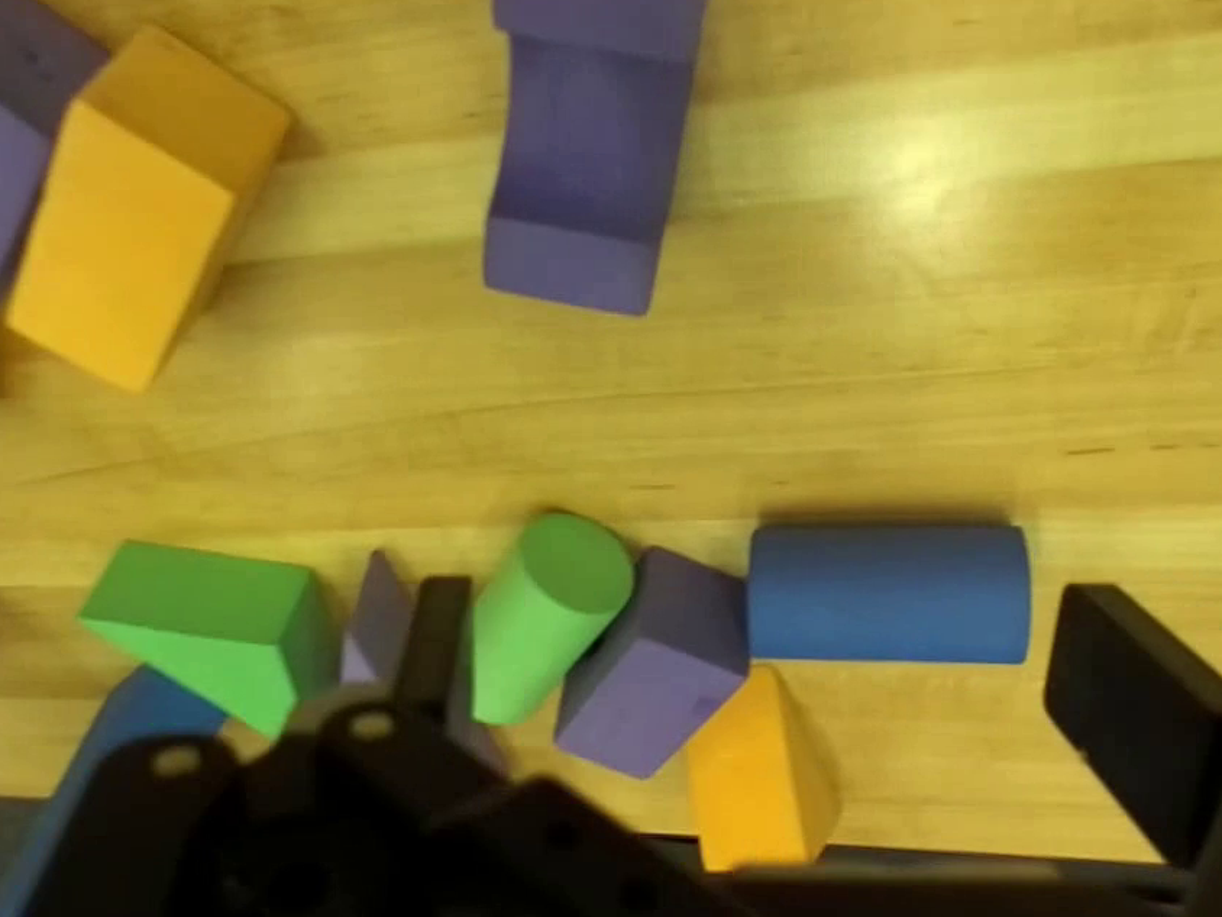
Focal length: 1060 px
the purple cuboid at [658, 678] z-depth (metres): 0.332
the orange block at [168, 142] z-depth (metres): 0.228
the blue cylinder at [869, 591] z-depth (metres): 0.303
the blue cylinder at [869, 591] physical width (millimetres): 39
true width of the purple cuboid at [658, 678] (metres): 0.042
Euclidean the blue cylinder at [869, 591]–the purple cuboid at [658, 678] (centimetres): 7.1
